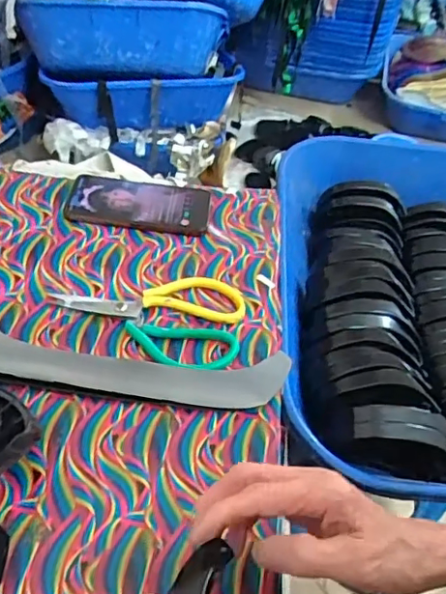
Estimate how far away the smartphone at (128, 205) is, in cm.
63.7
